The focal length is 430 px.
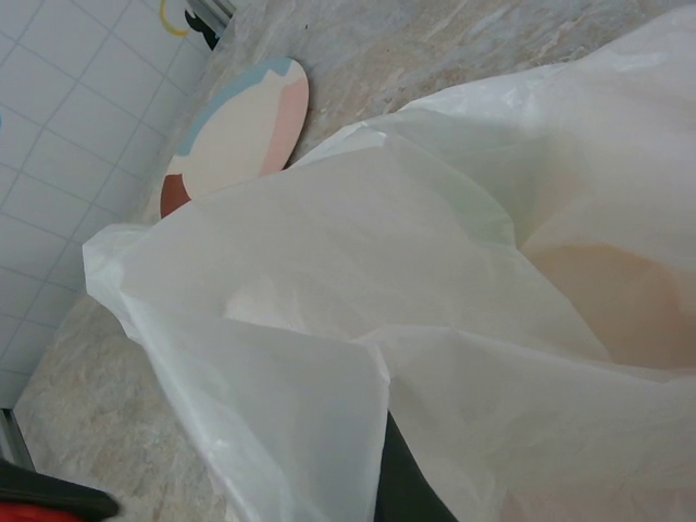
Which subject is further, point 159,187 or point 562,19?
point 159,187

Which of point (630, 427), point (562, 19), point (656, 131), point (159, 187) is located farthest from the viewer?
point (159, 187)

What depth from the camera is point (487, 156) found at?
0.249m

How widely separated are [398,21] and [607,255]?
1.047 ft

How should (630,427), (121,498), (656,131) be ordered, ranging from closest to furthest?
(630,427) → (656,131) → (121,498)

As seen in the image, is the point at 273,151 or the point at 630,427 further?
the point at 273,151

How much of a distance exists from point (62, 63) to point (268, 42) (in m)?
0.303

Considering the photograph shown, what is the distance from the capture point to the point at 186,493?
0.337m

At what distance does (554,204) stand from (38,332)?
735mm

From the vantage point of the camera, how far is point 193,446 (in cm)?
35.1

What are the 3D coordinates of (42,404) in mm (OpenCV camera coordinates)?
(-405, 187, 552)

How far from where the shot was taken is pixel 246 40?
62.3 cm

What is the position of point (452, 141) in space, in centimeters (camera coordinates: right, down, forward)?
(6.0, -7.1, 25.2)

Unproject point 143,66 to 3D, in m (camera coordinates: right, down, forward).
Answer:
(-0.337, -0.314, 0.678)

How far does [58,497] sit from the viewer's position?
0.152m

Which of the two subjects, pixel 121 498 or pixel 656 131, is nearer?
pixel 656 131

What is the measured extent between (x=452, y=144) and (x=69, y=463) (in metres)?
0.510

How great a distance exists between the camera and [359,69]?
42.7 centimetres

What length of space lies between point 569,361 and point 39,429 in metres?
0.615

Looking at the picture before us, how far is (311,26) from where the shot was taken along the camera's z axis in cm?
52.3

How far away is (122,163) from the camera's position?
26.94 inches

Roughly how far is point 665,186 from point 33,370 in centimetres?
81.0

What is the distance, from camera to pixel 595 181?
0.749 ft
